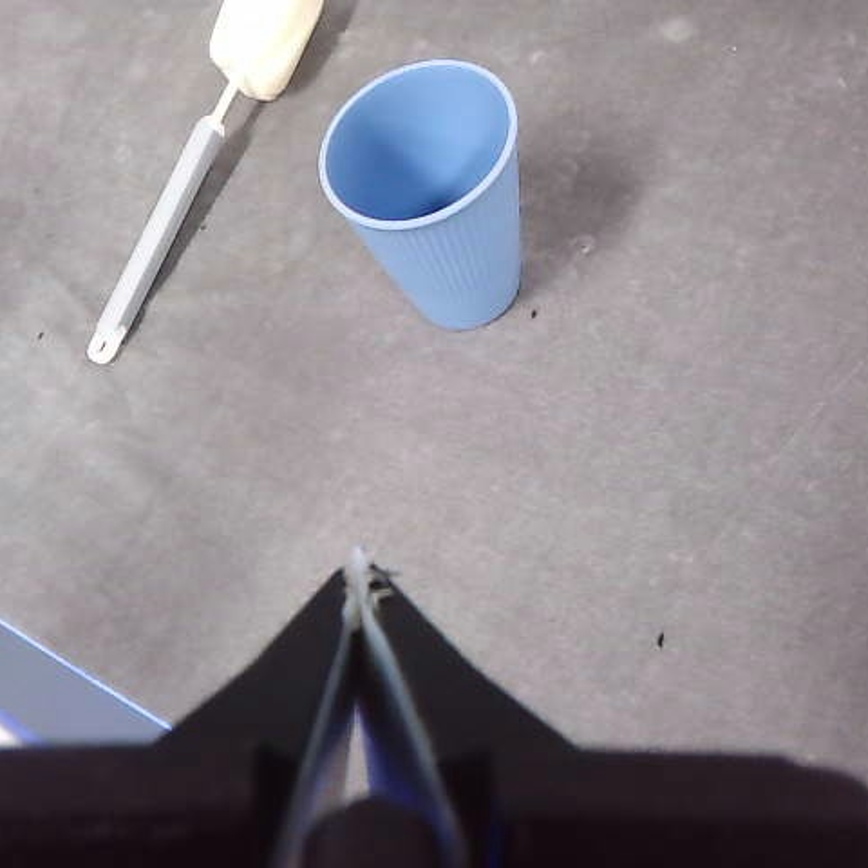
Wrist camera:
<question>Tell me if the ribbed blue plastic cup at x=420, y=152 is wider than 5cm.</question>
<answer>yes</answer>
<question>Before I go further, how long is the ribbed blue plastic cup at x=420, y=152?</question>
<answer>Looks like 11.1cm.</answer>
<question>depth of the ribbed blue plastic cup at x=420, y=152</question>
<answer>Roughly 38.2cm.</answer>
